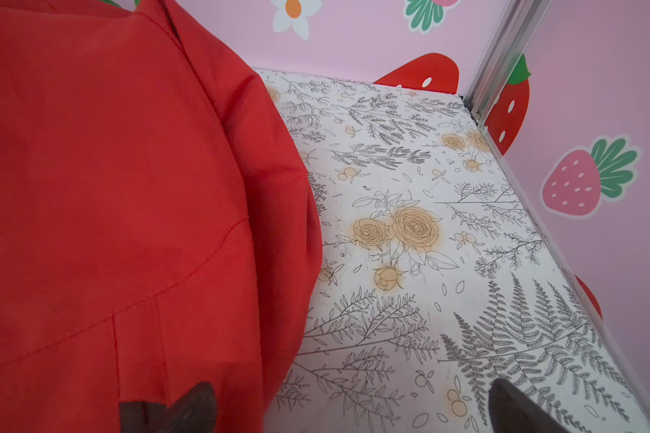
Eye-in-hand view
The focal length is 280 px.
L/R offset to the red jacket from the tips?
Left 9.8 cm.
would 10 cm of forward travel leave the gripper short of the red jacket
Yes or no?
No.
How far is the red jacket from the tool's pointing line, up or down, in the wrist camera image?
Up 4.9 cm.
